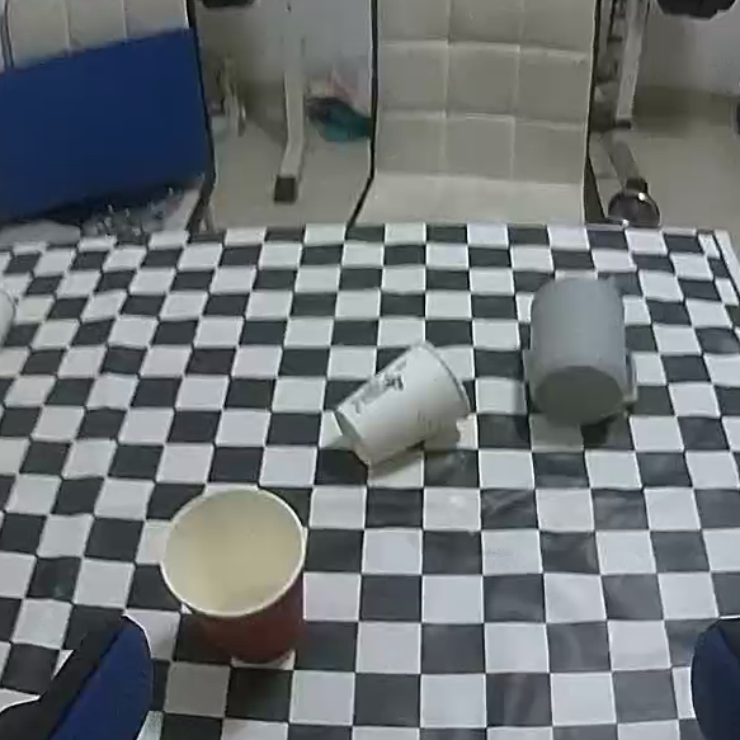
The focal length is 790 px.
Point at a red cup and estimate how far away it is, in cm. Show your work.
Position in the image: (237, 541)
Opposite edges: (162, 571), (302, 576)
Size in the image = √((302 - 162)² + (576 - 571)²) = 140 px
Real size ≈ 8.8 cm
Depth = focal length · real size / size in the image = 790 · 8.8 / 140 = 49.7 cm
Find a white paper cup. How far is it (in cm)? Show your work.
Position in the image: (414, 397)
Opposite edges: (353, 447), (452, 371)
Size in the image = √((452 - 353)² + (447 - 371)²) = 125 px
Real size ≈ 9.9 cm
Depth = focal length · real size / size in the image = 790 · 9.9 / 125 = 62.6 cm
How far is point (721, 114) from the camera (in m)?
2.605
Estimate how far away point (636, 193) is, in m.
2.067
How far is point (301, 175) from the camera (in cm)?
228.4
